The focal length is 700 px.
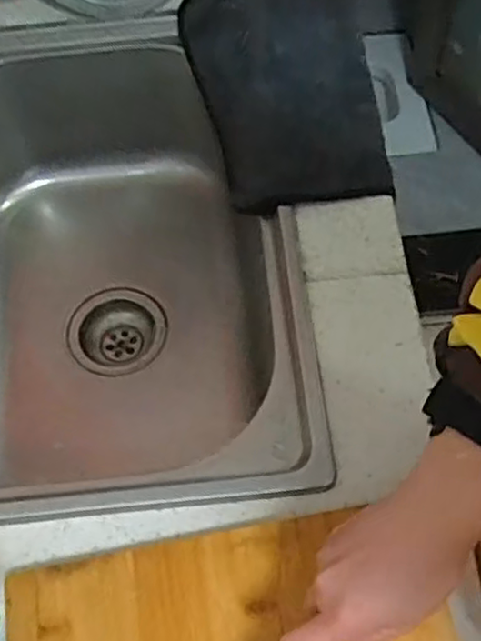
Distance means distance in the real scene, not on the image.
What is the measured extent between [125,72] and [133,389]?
33.0 centimetres

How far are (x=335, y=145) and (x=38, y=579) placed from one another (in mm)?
458

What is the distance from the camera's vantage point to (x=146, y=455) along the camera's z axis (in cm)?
70.6

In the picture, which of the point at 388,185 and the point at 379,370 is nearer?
the point at 379,370

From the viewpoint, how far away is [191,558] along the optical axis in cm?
45.2

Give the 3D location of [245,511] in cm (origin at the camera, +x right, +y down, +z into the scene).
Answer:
(0.4, 13.6, 48.5)

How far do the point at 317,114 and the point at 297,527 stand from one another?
39.7 cm

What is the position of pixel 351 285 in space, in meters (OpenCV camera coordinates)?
(0.091, -0.027, 0.579)

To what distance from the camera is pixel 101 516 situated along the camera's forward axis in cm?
48.5

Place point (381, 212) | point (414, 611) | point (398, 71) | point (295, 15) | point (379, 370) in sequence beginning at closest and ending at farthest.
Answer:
point (414, 611) → point (379, 370) → point (381, 212) → point (295, 15) → point (398, 71)

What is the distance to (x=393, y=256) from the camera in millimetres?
591

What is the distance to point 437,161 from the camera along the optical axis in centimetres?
162.4

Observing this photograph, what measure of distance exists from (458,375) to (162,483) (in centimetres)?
24.0

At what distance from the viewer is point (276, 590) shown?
1.453 ft

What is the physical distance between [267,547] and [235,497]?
0.05m

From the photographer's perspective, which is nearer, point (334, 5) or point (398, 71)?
point (334, 5)

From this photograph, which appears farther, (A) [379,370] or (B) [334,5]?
(B) [334,5]

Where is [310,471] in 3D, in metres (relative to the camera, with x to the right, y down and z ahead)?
(0.050, 0.110, 0.494)

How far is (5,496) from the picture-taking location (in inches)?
19.55

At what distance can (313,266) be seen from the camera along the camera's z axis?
589mm

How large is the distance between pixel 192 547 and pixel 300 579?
0.245ft

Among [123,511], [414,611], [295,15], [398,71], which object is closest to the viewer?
[414,611]

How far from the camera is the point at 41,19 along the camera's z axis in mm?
725
